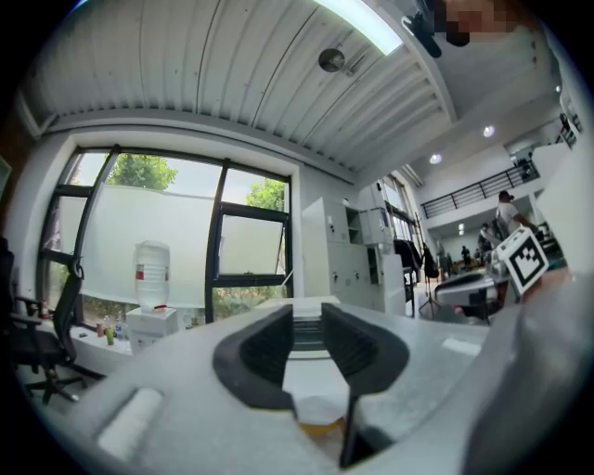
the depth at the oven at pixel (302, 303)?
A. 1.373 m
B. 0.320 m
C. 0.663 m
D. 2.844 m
C
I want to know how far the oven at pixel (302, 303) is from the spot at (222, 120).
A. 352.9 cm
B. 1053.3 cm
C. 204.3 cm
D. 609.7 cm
C
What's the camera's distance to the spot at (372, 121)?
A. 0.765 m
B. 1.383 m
B
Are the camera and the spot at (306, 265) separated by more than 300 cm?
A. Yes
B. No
B
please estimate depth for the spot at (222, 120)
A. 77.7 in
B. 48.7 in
B
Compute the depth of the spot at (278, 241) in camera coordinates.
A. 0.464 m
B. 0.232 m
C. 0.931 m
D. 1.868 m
D
